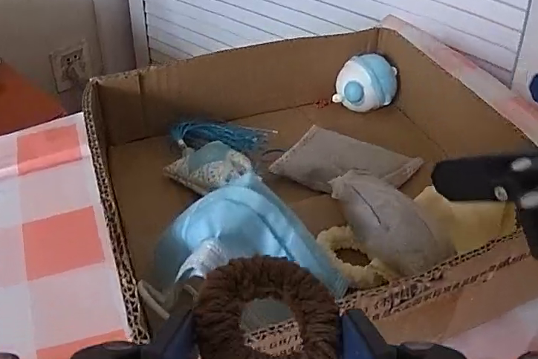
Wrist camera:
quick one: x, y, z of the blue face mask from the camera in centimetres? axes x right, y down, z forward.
(-1.2, 1.3, 24.7)
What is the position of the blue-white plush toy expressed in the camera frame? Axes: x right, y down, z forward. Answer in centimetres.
(7.6, -8.3, 42.6)
